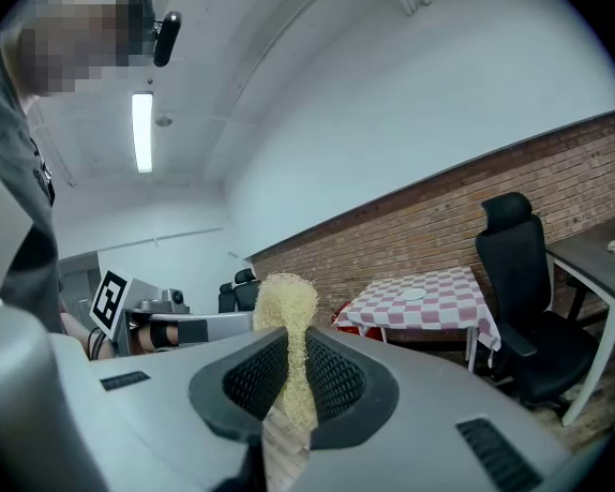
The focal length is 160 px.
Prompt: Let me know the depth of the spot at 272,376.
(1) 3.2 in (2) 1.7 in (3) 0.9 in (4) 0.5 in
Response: (1) 3.2 in

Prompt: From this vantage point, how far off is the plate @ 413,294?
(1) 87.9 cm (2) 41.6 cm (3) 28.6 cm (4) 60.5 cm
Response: (1) 87.9 cm

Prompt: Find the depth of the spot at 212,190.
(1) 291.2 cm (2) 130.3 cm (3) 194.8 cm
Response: (1) 291.2 cm

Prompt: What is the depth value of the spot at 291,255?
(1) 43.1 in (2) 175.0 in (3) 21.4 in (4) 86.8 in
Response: (4) 86.8 in

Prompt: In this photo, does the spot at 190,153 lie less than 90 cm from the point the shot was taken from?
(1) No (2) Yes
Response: (1) No

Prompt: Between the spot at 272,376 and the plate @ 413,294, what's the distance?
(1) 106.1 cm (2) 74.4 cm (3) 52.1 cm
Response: (1) 106.1 cm

